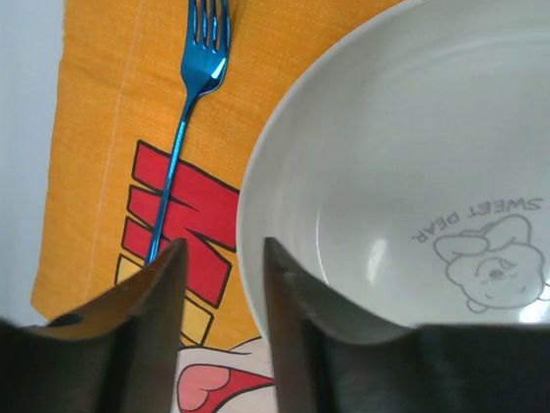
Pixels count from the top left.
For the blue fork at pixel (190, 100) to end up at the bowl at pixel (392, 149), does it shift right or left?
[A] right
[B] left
A
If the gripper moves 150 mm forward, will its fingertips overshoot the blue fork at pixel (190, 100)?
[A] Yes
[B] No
A
